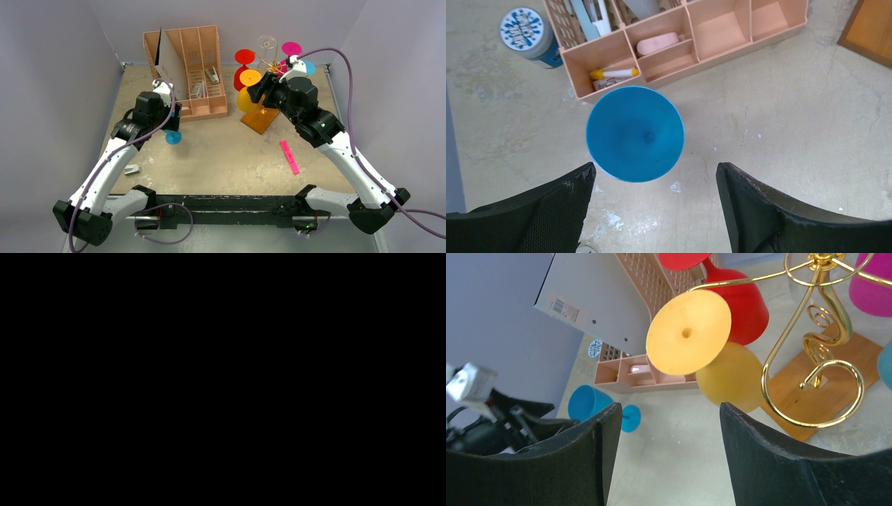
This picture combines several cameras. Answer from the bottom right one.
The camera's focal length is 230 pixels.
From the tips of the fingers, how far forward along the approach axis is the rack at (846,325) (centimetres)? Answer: That'd be 9.3 centimetres.
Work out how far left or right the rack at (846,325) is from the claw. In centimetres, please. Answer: Looks like 16.4 centimetres to the right.
